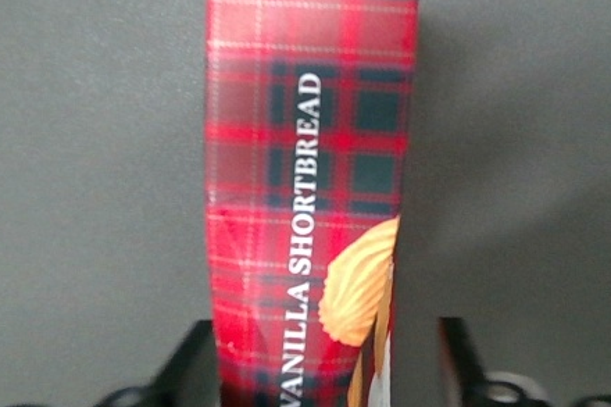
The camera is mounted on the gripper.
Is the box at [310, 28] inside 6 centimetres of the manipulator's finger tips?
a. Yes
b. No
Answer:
b
